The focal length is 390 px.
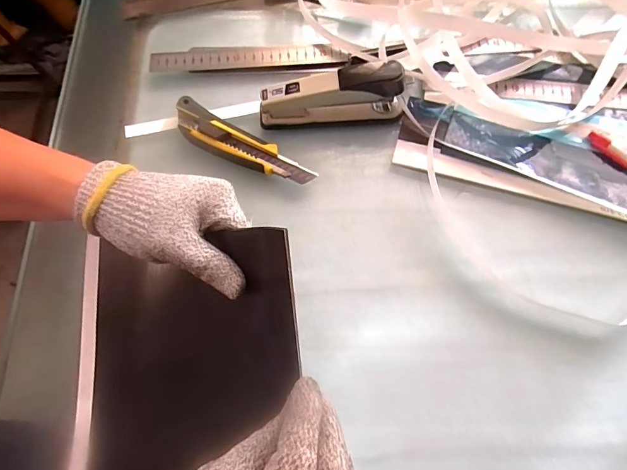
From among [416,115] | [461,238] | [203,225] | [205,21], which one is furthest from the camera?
[205,21]

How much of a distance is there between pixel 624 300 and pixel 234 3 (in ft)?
1.76

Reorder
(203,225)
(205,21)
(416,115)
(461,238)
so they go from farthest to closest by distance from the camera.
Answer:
(205,21)
(416,115)
(461,238)
(203,225)

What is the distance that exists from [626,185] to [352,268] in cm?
28.9

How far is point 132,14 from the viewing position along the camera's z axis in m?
0.47

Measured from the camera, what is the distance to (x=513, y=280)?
37.1 cm

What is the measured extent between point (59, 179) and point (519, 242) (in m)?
0.40

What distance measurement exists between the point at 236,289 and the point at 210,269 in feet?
0.07

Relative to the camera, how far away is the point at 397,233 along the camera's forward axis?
38.7 cm

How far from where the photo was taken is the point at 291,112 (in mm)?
405

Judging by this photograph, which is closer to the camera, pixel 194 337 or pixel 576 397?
pixel 576 397

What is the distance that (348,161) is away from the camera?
410 millimetres

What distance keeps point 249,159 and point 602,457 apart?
406mm

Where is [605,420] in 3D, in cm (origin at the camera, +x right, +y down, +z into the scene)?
(24.7, 15.7, 32.5)

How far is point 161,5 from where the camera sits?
0.47 meters

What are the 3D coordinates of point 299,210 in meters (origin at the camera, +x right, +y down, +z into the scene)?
(-0.015, -0.025, 0.396)

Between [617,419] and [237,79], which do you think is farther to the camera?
[237,79]

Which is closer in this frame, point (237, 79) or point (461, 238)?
point (461, 238)

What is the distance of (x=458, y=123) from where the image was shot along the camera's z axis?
0.42 meters

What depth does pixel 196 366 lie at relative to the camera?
488 millimetres

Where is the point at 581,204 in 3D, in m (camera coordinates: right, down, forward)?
(0.265, -0.030, 0.381)

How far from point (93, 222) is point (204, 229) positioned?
0.238 feet

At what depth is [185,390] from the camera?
479mm
